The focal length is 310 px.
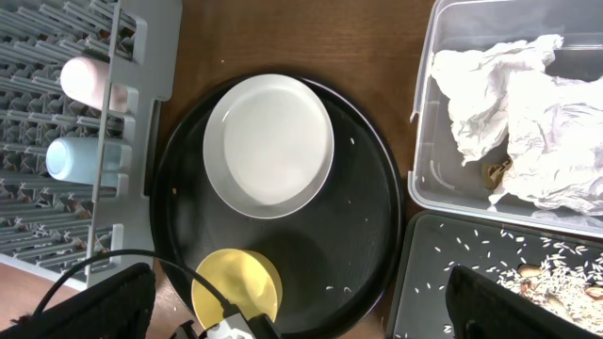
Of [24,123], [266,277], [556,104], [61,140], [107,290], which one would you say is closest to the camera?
[107,290]

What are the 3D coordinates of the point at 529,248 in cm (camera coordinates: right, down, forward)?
(23.8, 8.2, 31.2)

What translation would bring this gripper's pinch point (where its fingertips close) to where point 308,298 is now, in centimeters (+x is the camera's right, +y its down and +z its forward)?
(1.3, 13.2, 29.6)

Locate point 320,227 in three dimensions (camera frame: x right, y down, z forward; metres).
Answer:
(0.028, 0.075, 0.389)

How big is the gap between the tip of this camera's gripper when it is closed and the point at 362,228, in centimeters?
29.0

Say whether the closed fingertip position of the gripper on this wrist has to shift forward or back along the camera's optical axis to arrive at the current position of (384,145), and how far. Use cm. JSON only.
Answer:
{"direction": "forward", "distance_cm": 26.0}

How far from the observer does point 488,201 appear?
316 millimetres

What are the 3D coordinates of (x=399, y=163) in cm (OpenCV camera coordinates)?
(11.9, -0.6, 36.4)

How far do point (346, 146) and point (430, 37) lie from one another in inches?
6.19

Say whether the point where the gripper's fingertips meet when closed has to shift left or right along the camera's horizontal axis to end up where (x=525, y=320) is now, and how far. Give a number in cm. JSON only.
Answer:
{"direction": "right", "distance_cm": 4.7}

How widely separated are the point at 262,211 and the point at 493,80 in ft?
1.000

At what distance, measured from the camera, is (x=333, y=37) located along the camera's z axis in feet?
1.304

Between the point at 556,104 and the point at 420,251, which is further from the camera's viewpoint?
the point at 420,251

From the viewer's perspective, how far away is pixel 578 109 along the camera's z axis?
266mm

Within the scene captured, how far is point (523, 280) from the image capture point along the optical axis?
312 mm

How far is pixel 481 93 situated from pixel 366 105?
4.86 inches

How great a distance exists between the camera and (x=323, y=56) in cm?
40.1

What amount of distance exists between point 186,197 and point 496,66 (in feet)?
1.408

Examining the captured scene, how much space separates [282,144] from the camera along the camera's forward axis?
0.410 m

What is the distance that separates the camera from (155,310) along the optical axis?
1.569 feet

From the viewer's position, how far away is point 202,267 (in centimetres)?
39.5

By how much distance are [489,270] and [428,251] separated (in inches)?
2.47

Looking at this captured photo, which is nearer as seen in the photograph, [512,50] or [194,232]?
[512,50]

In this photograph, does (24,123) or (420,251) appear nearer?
(420,251)

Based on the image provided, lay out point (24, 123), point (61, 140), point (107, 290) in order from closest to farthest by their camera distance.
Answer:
point (107, 290) < point (61, 140) < point (24, 123)

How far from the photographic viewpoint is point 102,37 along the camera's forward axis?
1.717ft

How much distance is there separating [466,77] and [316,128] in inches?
6.97
